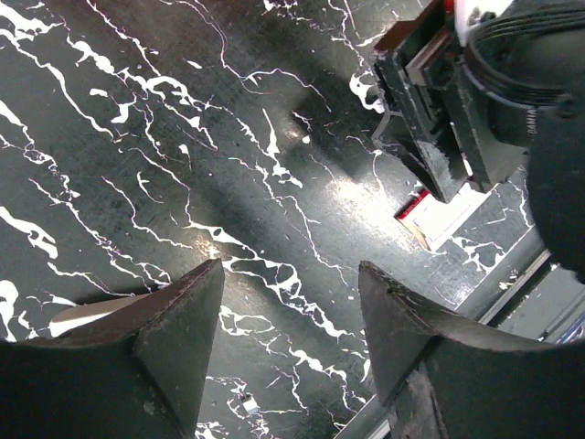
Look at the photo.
The spot at pixel (166, 162) sits 25.9 cm from the camera.
The camera is separated from the spot at pixel (135, 129) by 25.3 cm.
From the lens, the spot at pixel (391, 384) is about 10.1 cm away.
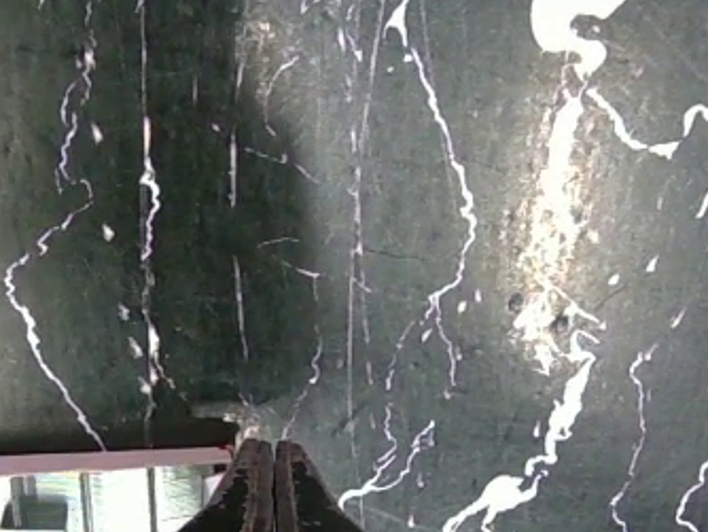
The spot at pixel (352, 81) sits 15.0 cm from the camera.
The camera is separated from the spot at pixel (668, 475) by 19.0 cm.
From the lens, the spot at pixel (92, 160) is about 14.3 cm away.
